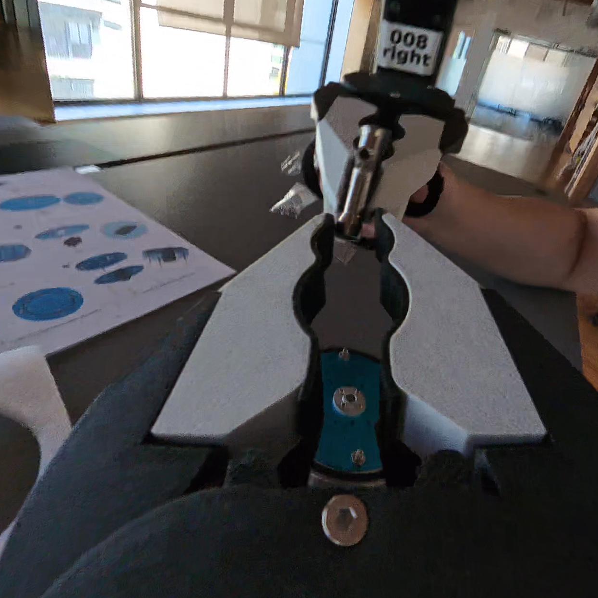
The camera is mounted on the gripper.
**Question:** Check whether the distance from the camera to the surface at (152, 569) is below 2 cm.
**Answer:** no

**Question:** Please report the distance between the lens and the surface at (346, 281). Tell me briefly.
**Answer:** The surface at (346, 281) sits 38.8 cm from the camera.

**Question:** How far does the surface at (241, 181) lie from the point of view of this shot? Tell me briefly.
**Answer:** Measured from the camera, the surface at (241, 181) is 55.3 cm away.

**Question:** Camera distance of the surface at (361, 554)? Tell me briefly.
**Answer:** Along the camera's viewing axis, the surface at (361, 554) is 5.1 cm out.

**Question:** Could you estimate how far the surface at (478, 560) is from the camera? Tell me briefly.
**Answer:** Relative to the camera, the surface at (478, 560) sits at a depth of 4.8 cm.

**Question:** Depth of the surface at (66, 168) from the viewer? Tell me briefly.
**Answer:** In this image, the depth of the surface at (66, 168) is roughly 49.9 cm.

**Question:** What is the depth value of the surface at (293, 135)? Tell me briefly.
**Answer:** The surface at (293, 135) has a depth from the camera of 80.4 cm.

**Question:** What's the 3D distance the surface at (361, 554) to the surface at (152, 569)? Tell me briefly.
**Answer:** The distance from the surface at (361, 554) to the surface at (152, 569) is 2.5 cm.

